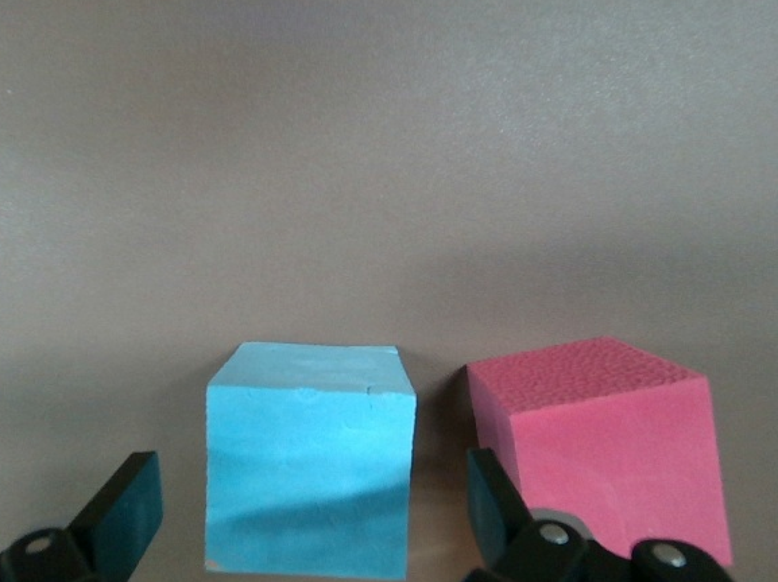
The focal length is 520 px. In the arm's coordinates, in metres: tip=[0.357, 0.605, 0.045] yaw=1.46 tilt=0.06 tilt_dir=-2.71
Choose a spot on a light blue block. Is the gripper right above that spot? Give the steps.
Light blue block: pixel (309, 423)
Where the gripper would land: (315, 457)
Error right in the image: about -0.001 m
Error up in the image: about 0.015 m
Image right, in the arm's axes = (cos(yaw), sin(yaw)) = (cos(1.46), sin(1.46)) = (0.111, 0.994)
Image up, in the arm's axes = (-sin(yaw), cos(yaw)) = (-0.994, 0.111)
Move = error right * image right + error up * image up = -0.001 * (0.111, 0.994) + 0.015 * (-0.994, 0.111) = (-0.015, 0.001) m
Goal = tip + move = (0.357, 0.605) + (-0.015, 0.001) = (0.342, 0.606) m
Length of the move = sqrt((-0.015)^2 + 0.001^2) = 0.015 m
Lined up (within 0.02 m)? 0.015 < 0.02, so yes
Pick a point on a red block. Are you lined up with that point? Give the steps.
Red block: pixel (599, 426)
Where the gripper would land: (315, 457)
Error right in the image: about 0.085 m
Error up in the image: about 0.011 m
Image right, in the arm's axes = (cos(yaw), sin(yaw)) = (cos(1.46), sin(1.46)) = (0.111, 0.994)
Image up, in the arm's axes = (-sin(yaw), cos(yaw)) = (-0.994, 0.111)
Move = error right * image right + error up * image up = 0.085 * (0.111, 0.994) + 0.011 * (-0.994, 0.111) = (-0.001, 0.086) m
Goal = tip + move = (0.357, 0.605) + (-0.001, 0.086) = (0.356, 0.691) m
Length of the move = sqrt((-0.001)^2 + 0.086^2) = 0.086 m
Lined up (within 0.02 m)? 0.086 >= 0.02, so no
